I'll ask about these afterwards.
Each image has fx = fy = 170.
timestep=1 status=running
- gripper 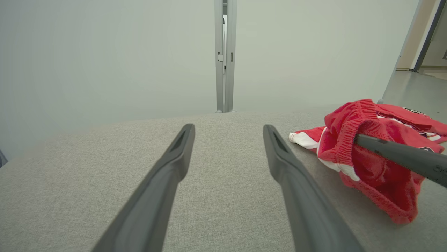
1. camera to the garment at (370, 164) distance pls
about 19.0 cm
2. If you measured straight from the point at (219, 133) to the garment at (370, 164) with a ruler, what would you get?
about 26.4 cm
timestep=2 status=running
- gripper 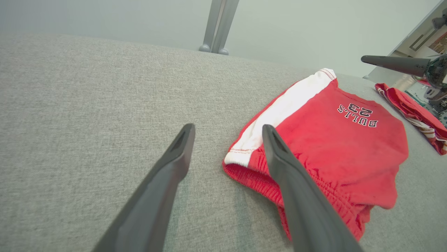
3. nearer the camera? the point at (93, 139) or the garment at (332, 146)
the point at (93, 139)
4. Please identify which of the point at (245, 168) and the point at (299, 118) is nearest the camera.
the point at (245, 168)
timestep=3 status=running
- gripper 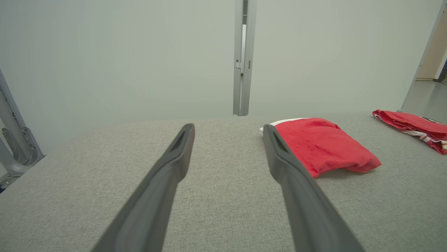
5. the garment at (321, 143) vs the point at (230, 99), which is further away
the point at (230, 99)
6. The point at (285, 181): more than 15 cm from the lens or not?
no
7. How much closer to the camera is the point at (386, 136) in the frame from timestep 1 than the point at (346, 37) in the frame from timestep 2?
55.0 cm
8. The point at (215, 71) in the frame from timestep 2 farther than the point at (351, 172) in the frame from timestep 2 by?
about 11.4 cm
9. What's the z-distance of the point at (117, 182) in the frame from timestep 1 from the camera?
about 26.0 cm
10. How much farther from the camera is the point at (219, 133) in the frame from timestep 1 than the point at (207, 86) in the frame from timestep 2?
15.3 cm
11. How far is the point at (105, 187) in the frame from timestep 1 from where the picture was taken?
about 25.1 cm
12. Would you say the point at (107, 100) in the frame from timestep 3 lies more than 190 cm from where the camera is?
no
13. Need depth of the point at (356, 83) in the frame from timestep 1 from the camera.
about 90.4 cm
